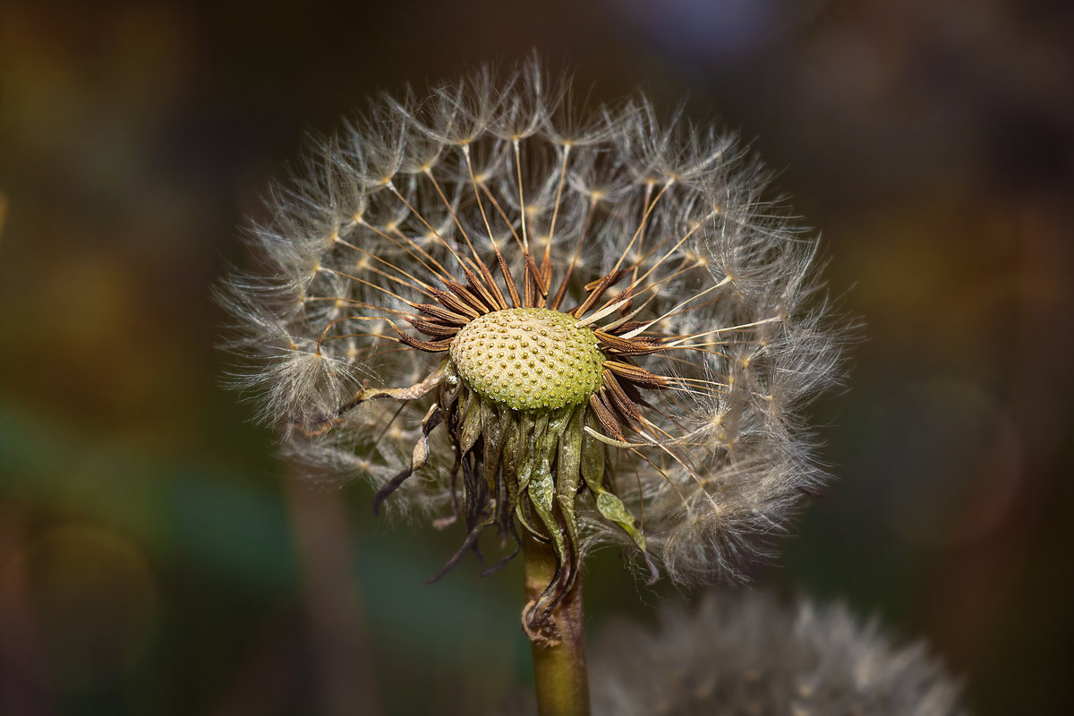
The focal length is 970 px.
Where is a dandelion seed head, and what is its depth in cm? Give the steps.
Location: (546, 261)
Edges: (249, 231), (807, 403)
Apparent size = sqrt((807 - 249)^2 + (403 - 231)^2) = 584 px
True size ≈ 4.2 cm
Depth = focal length * true size / apparent size = 970 * 4.2 / 584 = 7.0 cm
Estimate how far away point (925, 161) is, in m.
0.093
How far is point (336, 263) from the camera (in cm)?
7.5
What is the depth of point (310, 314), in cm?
7.3
